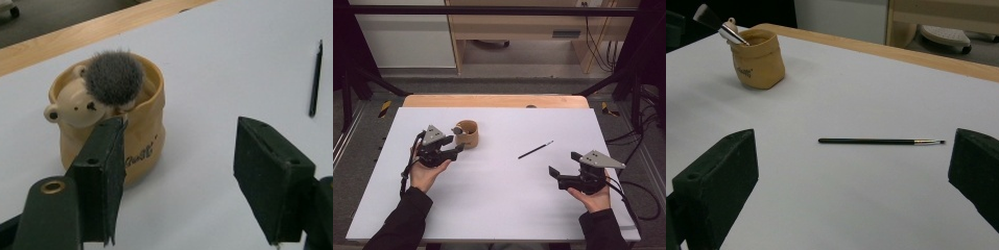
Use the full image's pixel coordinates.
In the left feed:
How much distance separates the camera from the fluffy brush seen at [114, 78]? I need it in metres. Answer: Roughly 0.111 metres.
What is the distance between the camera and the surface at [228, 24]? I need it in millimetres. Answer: About 397 millimetres from the camera.
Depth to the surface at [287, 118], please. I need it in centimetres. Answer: It's about 27.8 centimetres away.
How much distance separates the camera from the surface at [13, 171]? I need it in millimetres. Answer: 227 millimetres from the camera.
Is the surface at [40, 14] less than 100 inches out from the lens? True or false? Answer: True.
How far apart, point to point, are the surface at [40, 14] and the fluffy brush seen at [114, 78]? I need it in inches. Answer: Straight line: 72.1 inches.
